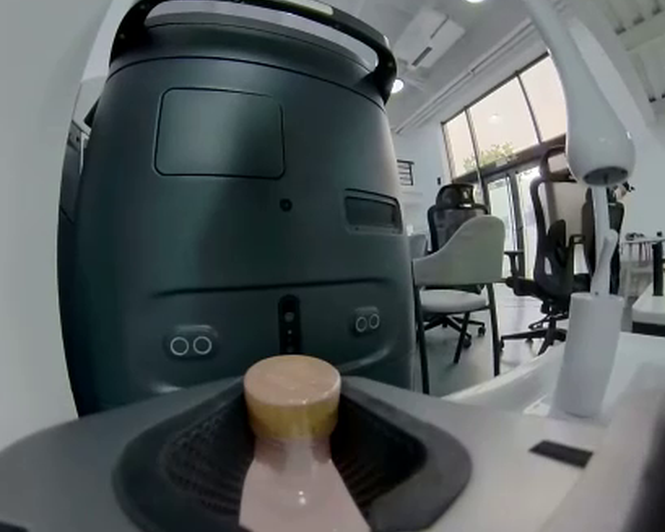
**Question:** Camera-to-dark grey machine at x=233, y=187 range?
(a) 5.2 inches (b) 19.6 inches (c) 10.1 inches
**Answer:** c

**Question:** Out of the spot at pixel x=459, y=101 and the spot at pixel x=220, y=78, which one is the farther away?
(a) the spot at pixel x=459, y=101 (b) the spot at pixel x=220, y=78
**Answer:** a

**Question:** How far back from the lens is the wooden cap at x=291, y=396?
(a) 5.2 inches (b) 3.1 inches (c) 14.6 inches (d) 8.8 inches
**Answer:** b

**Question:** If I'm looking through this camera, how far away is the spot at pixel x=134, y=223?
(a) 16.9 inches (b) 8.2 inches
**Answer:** b

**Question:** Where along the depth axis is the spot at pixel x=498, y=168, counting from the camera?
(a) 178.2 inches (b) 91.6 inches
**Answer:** a

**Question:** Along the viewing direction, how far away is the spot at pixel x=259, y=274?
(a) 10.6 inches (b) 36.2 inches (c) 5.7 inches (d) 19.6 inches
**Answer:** a

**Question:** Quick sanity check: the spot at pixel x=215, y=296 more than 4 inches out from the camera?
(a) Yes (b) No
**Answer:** a

